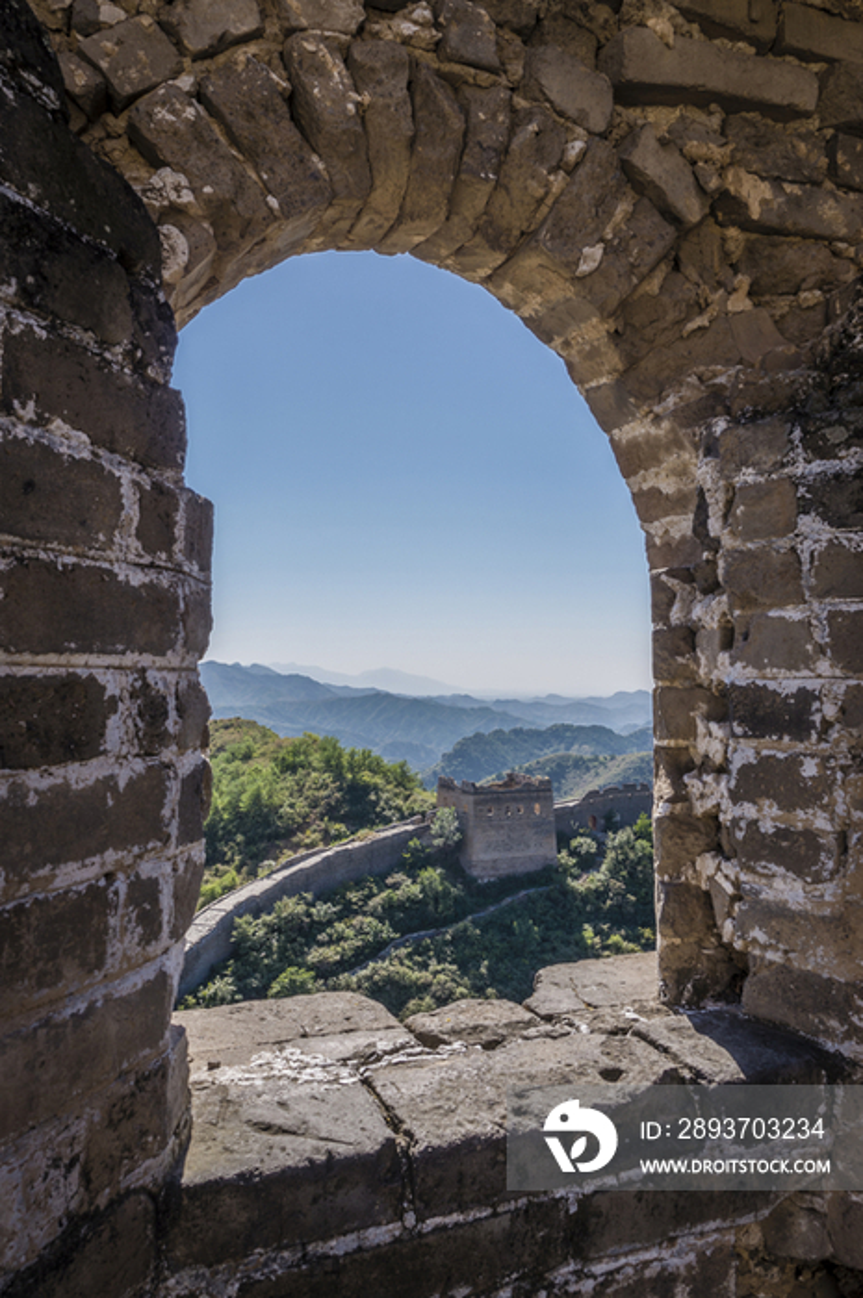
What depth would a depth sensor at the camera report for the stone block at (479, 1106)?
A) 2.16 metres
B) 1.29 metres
B
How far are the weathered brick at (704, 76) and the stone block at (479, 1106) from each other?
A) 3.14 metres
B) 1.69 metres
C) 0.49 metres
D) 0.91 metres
B
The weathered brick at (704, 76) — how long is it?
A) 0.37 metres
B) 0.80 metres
A
